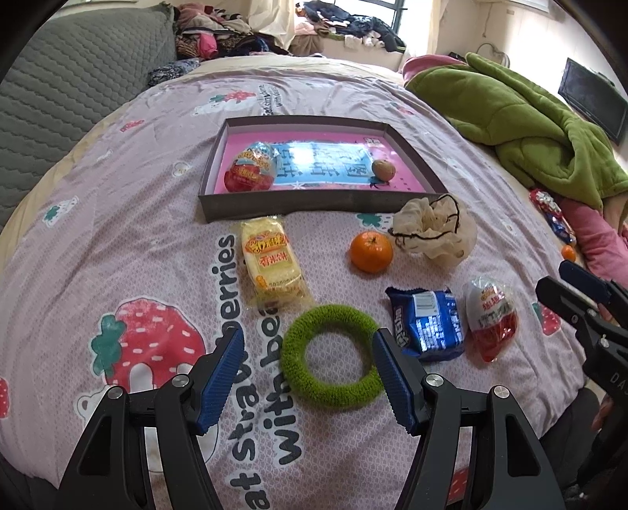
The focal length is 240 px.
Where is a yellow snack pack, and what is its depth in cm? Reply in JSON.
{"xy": [273, 268], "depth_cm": 18.1}
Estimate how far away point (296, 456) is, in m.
0.124
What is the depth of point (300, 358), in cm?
15.0
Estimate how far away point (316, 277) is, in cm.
20.4
